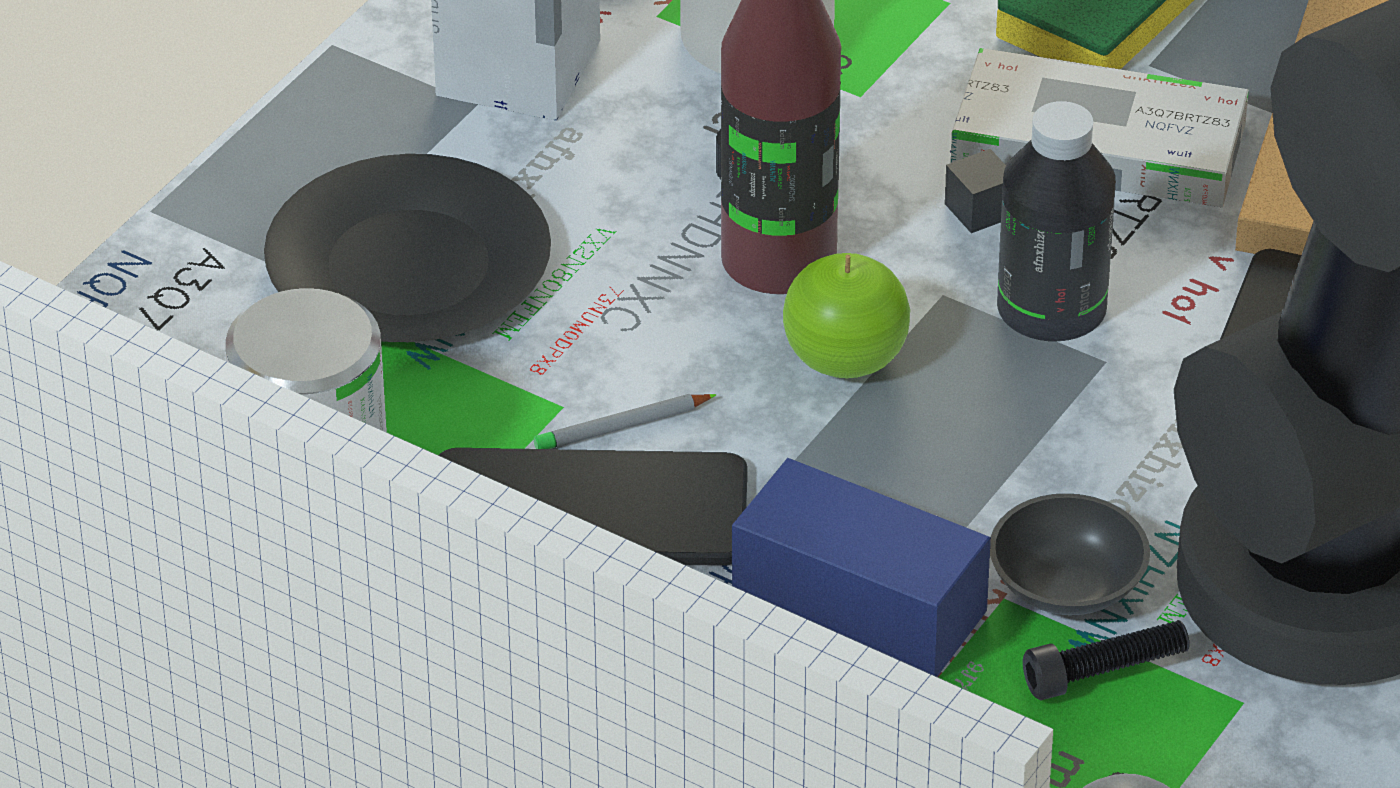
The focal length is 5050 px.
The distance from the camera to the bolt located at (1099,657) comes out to 2.38 m.
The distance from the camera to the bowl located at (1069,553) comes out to 2.45 m.
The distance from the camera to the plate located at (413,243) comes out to 2.62 m.
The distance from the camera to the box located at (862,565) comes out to 2.37 m.
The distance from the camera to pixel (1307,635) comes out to 2.36 m.
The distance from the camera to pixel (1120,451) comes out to 2.50 m.
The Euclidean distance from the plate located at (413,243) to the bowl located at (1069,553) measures 0.40 m.
